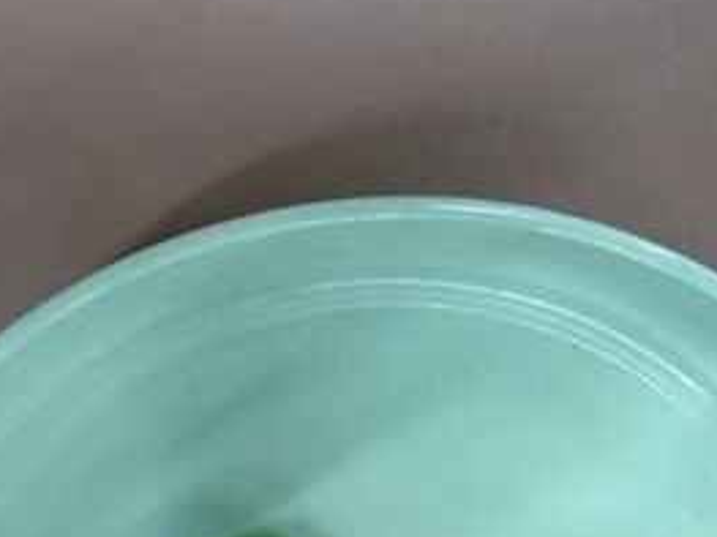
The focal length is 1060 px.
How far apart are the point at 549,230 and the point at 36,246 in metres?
0.085

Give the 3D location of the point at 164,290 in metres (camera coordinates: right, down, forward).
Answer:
(-0.030, 0.004, 0.165)

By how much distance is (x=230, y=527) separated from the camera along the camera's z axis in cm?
18.6

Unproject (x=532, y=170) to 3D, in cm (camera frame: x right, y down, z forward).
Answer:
(2.9, -1.6, 18.0)

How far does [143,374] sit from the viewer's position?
17.7 cm

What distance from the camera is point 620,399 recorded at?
0.186m

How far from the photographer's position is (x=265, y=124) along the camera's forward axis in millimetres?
175

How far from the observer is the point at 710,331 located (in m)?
0.173

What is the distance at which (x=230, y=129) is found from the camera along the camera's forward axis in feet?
0.574

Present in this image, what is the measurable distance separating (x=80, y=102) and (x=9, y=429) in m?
0.055

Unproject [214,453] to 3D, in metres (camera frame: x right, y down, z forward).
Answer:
(-0.025, 0.033, 0.183)

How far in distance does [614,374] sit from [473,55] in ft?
0.197

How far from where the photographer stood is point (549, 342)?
18.2cm

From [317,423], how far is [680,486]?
0.219ft

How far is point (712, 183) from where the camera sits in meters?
0.183

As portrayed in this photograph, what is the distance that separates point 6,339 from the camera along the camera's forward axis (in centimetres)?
15.4

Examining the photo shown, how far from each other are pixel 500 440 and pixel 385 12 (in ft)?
0.250

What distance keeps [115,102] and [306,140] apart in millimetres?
32
